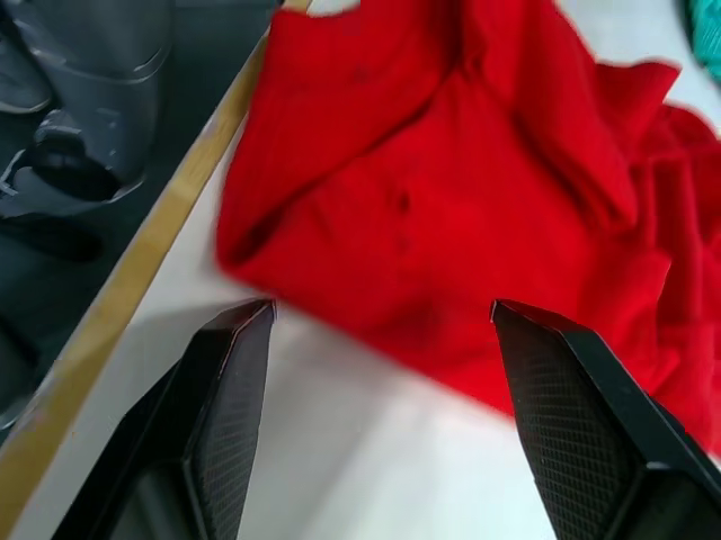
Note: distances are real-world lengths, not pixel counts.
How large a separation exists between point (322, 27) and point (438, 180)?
5.5 centimetres

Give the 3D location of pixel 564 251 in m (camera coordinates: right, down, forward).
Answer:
(0.078, -0.006, 0.168)

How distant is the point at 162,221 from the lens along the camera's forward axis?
101 mm

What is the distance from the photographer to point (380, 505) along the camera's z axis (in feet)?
0.363

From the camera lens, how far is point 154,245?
0.100 m

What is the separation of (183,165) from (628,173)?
7.06 inches

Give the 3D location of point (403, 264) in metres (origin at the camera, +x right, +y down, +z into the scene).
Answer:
(0.012, -0.001, 0.123)

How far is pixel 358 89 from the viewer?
0.131 m

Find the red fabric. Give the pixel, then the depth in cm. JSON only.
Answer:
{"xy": [474, 180], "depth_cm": 14.9}

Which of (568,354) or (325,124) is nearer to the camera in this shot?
(568,354)

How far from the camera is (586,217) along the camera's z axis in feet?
0.589

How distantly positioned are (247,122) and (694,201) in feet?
0.671

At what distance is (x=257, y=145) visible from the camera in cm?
11.1

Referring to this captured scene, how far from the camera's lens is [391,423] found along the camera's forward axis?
117 millimetres

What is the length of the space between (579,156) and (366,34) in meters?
0.094

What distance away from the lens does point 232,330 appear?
75mm

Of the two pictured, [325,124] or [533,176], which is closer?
[325,124]

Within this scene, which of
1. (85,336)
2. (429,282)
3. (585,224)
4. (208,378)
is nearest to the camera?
(208,378)
